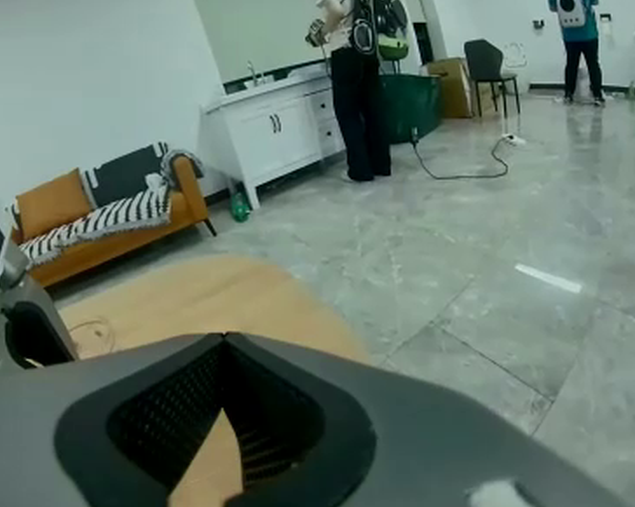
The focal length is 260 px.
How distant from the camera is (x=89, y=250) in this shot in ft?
3.396

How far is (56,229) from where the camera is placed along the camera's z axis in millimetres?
1100

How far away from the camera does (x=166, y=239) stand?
1592 mm

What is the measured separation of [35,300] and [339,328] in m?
0.277

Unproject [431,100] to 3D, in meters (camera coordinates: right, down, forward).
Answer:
(1.194, -1.403, 2.365)

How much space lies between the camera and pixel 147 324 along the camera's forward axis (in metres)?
0.315

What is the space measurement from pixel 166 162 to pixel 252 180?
0.593m

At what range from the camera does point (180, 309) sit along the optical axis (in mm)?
340

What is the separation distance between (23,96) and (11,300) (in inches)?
86.10

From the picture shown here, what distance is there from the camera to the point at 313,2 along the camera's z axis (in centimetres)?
198.9

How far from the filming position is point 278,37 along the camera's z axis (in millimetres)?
1934

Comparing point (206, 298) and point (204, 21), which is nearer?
point (206, 298)

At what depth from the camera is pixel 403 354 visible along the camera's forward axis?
74.7 centimetres

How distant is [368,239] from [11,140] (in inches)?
95.09

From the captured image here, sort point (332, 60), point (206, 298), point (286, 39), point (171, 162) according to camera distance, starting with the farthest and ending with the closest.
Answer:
1. point (286, 39)
2. point (332, 60)
3. point (171, 162)
4. point (206, 298)

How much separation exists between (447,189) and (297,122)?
1.044 meters

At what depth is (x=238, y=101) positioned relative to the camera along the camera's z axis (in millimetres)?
1419

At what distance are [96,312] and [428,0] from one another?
468.2 cm

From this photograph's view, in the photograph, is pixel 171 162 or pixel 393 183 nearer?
pixel 171 162

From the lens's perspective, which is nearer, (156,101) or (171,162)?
(171,162)

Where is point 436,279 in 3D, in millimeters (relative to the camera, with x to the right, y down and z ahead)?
(414, 95, 953)

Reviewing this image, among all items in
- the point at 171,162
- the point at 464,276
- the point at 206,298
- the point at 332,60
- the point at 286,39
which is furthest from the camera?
the point at 286,39

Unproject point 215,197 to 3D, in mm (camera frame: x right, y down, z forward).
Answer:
(-830, -456, 2037)
